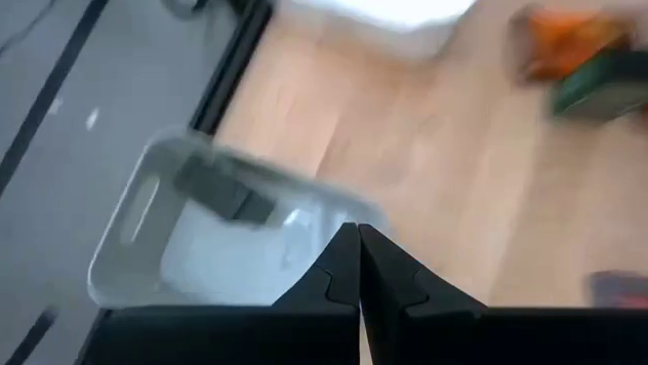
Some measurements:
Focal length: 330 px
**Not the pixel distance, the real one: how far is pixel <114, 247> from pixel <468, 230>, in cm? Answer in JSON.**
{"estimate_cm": 29.9}

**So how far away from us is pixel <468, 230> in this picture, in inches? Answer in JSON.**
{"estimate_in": 12.0}

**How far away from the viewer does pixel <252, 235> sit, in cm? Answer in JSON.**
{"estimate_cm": 31.6}

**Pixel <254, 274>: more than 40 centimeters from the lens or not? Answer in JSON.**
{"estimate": false}

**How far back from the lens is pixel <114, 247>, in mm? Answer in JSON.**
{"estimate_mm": 254}

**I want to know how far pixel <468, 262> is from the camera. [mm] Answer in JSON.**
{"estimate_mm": 300}

